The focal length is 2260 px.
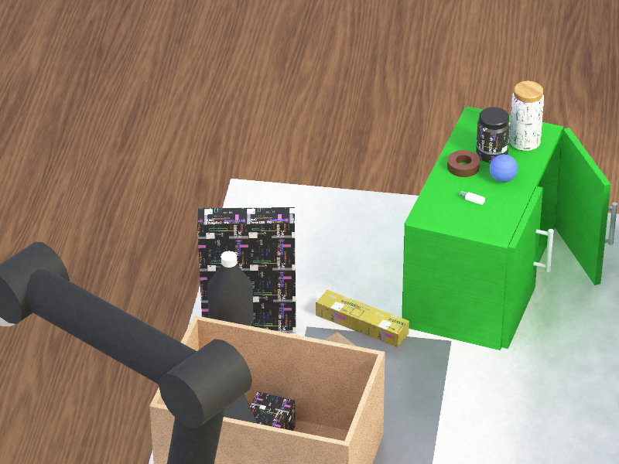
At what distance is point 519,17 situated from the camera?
676.8cm

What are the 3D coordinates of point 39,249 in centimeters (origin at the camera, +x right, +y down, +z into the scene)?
(-46.4, 3.0, 389.3)

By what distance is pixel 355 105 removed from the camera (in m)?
6.433

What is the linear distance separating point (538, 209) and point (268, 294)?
1.880 ft

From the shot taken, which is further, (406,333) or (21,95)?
(21,95)

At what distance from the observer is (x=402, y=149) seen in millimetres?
6274

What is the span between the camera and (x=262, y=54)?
21.745 feet

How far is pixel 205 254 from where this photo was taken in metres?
4.505

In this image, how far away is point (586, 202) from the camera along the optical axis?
15.375 feet

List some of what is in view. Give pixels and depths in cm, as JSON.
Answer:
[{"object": "jar", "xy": [526, 116], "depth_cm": 459.9}, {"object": "box", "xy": [362, 318], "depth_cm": 462.1}]

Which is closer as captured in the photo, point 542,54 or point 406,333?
point 406,333

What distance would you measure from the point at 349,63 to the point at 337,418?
7.687ft

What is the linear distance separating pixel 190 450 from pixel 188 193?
2472mm

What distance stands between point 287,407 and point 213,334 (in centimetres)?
20.1

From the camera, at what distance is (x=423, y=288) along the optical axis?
14.986 ft

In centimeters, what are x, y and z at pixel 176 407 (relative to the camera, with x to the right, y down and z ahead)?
(-21.3, 28.1, 362.4)

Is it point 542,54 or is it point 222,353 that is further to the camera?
point 542,54

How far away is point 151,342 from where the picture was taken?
3.673 metres
